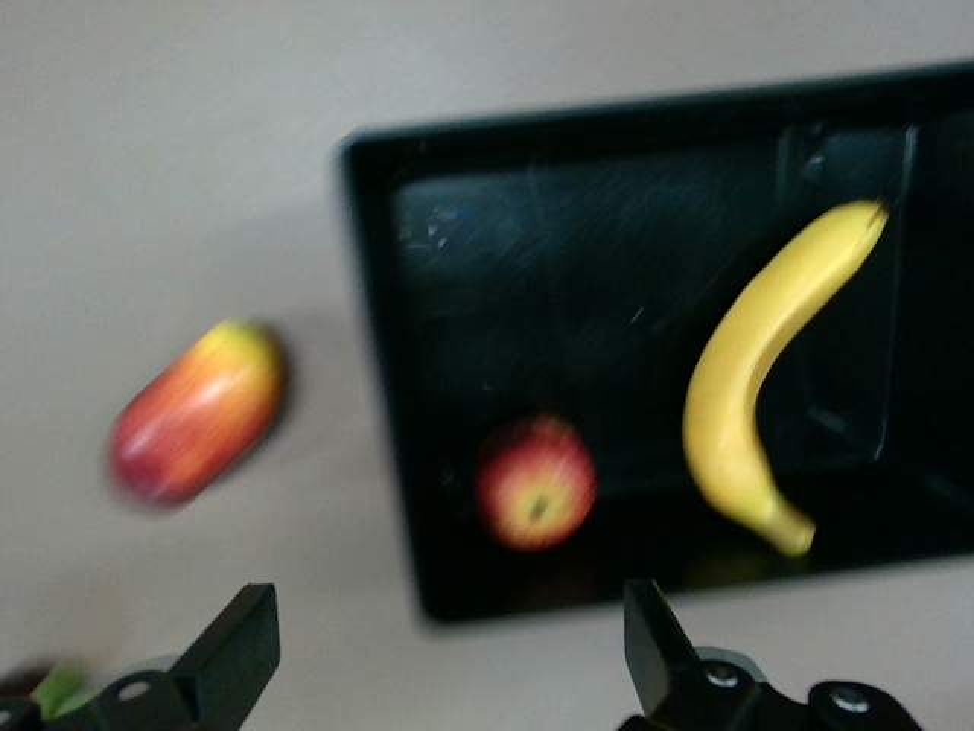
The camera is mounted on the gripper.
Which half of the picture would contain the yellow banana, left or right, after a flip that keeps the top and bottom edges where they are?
Left.

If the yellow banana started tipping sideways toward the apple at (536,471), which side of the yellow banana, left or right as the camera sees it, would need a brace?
Left.

